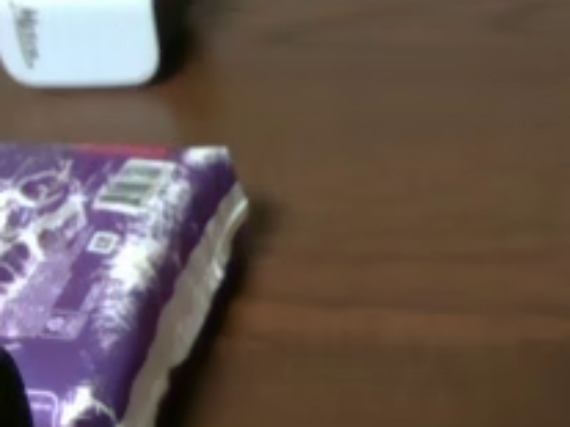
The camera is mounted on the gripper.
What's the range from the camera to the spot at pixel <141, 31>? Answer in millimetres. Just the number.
477

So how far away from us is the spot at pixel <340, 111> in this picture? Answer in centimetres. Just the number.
45.4

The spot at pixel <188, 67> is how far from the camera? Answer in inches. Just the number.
20.2

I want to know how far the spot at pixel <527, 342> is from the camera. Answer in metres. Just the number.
0.315

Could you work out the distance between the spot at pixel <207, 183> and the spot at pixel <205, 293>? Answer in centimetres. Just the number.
3.9

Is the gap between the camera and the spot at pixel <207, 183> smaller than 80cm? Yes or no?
yes

